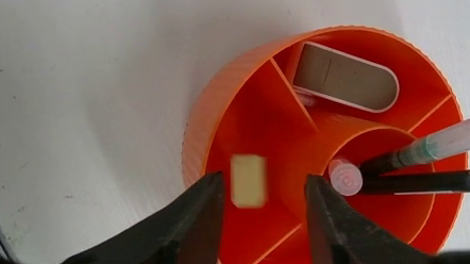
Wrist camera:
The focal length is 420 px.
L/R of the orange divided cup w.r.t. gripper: Left.
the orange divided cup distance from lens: 24.8 cm.
